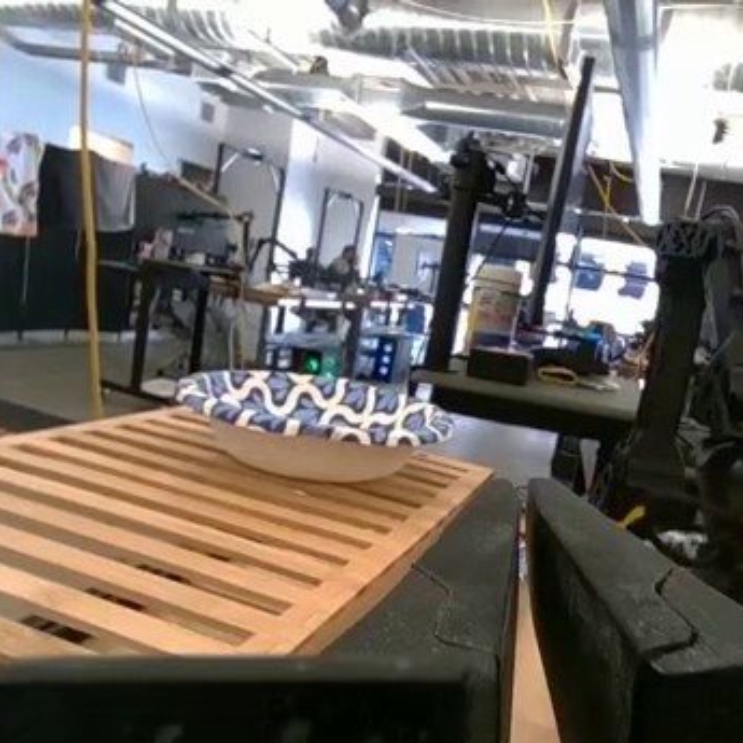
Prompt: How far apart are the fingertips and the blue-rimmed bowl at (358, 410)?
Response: 42.4 cm

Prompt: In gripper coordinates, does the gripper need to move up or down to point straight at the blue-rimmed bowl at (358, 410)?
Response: down

